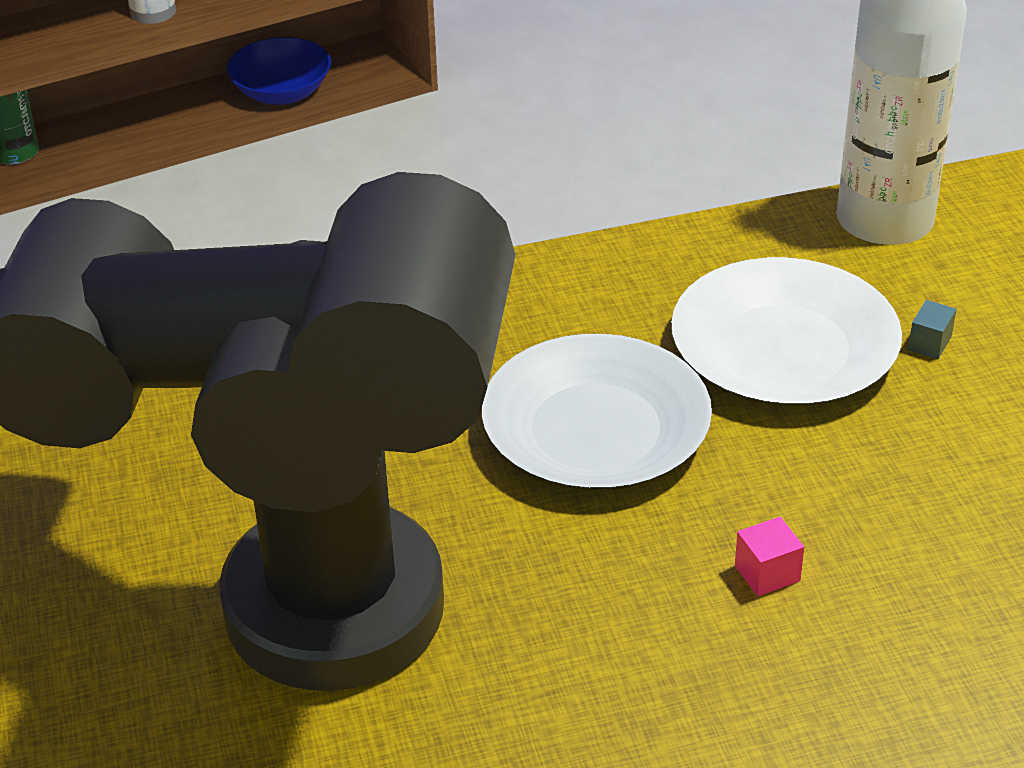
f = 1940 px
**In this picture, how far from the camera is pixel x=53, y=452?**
4.4 feet

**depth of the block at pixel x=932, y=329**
4.5 feet

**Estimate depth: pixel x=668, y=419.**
4.4 feet

